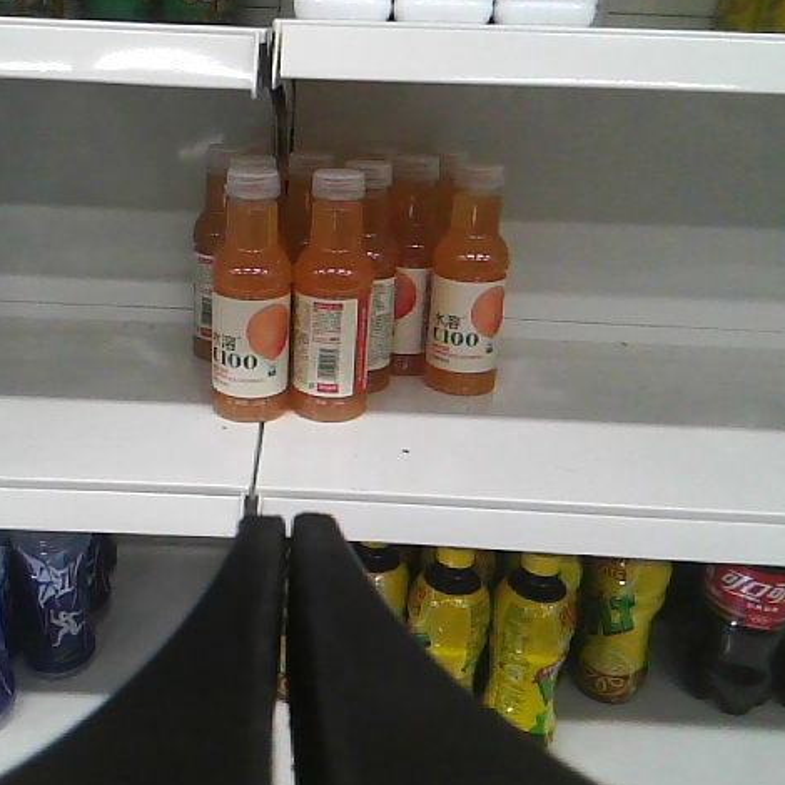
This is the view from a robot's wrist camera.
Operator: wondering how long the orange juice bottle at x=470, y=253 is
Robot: 19.2 cm
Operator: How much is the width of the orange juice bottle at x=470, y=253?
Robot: 5.8 cm
